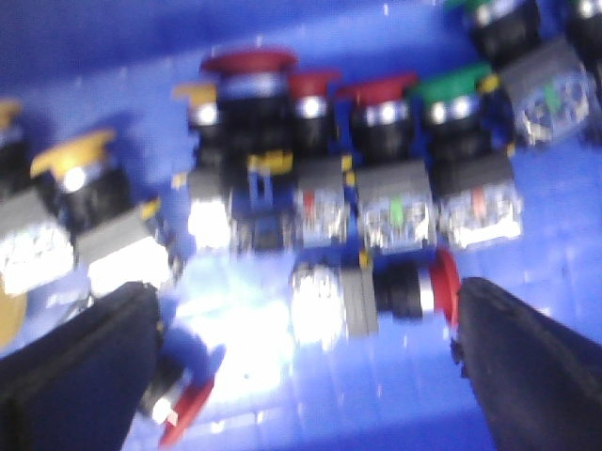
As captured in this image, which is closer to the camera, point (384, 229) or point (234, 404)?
point (384, 229)

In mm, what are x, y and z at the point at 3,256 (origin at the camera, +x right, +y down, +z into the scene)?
(-131, 23, 205)

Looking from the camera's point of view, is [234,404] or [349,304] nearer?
[349,304]

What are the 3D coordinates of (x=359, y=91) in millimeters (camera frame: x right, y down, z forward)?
(25, -49, 199)

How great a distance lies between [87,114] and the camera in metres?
0.23

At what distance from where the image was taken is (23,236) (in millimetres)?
205

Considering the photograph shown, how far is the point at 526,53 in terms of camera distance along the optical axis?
19.7 cm

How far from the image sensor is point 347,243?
235 millimetres

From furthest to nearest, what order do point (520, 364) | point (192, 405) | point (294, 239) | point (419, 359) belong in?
point (419, 359) → point (192, 405) → point (294, 239) → point (520, 364)

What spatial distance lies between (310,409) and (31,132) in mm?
201

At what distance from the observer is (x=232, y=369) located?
24.7 centimetres

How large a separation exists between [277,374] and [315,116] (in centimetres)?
13.9

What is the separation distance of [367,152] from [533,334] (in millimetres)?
135

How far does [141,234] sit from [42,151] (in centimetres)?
7.0

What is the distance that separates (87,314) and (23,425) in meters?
0.03

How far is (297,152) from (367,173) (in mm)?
32

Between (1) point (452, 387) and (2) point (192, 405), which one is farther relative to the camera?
(1) point (452, 387)

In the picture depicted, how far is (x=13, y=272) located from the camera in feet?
0.68

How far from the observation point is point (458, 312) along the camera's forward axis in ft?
0.36

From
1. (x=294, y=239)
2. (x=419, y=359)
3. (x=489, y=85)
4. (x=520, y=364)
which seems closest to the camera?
(x=520, y=364)

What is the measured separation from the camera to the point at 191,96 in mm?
199

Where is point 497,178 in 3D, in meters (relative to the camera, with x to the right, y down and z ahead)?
(0.086, -0.012, 0.203)

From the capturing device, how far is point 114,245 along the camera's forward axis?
210 mm
